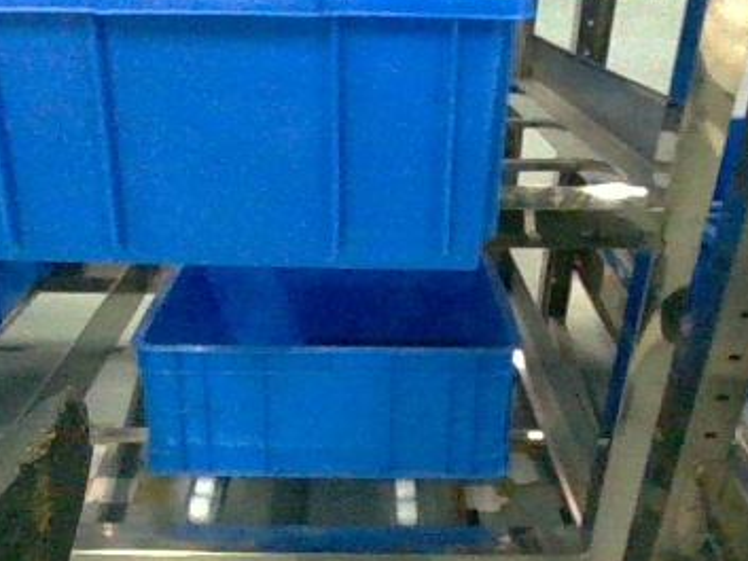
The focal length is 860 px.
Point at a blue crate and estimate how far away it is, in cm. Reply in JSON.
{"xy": [382, 399], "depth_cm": 94.4}
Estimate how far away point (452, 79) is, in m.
0.48
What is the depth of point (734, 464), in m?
0.90
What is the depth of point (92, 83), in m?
0.48
